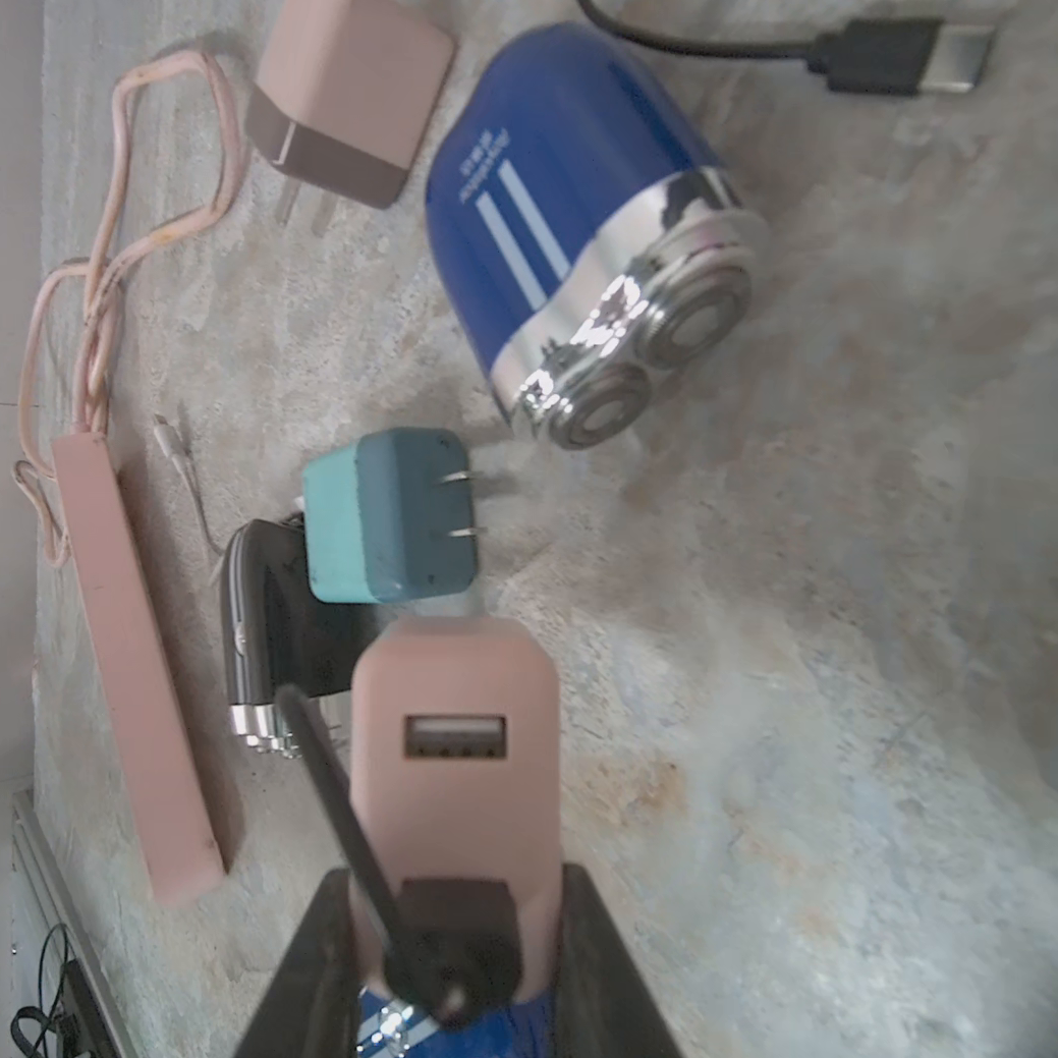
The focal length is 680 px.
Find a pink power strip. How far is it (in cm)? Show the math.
Position in the image: (157, 763)
Edges: (70, 434), (194, 899)
Span in the image = sqrt((194 - 70)^2 + (899 - 434)^2) = 481 px
True span ≈ 22.7 cm
Distance = focal length * true span / span in the image = 680 * 22.7 / 481 = 32.1 cm
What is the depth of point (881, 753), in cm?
11.6
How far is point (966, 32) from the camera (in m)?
0.10
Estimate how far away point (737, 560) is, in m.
0.13
